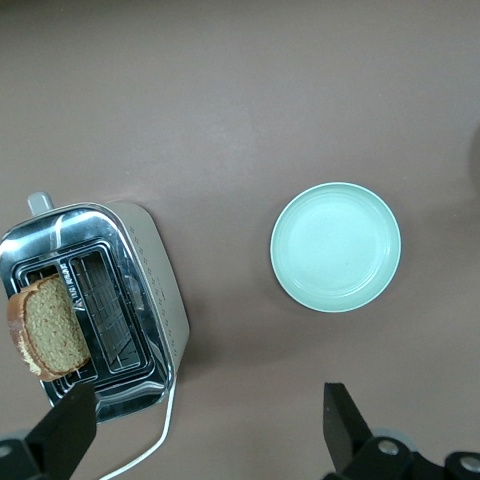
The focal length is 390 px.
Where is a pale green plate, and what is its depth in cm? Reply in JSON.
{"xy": [335, 247], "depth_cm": 60.2}
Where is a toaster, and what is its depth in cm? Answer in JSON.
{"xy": [106, 252], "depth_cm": 42.4}
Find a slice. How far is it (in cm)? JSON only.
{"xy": [46, 332], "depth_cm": 40.5}
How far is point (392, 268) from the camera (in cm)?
59.4
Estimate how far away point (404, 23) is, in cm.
57.0
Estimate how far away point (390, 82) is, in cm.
57.9
